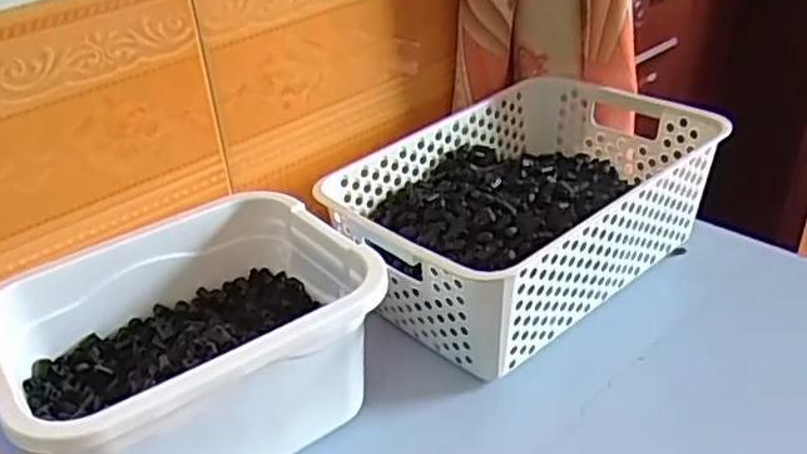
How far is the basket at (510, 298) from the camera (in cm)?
63.8
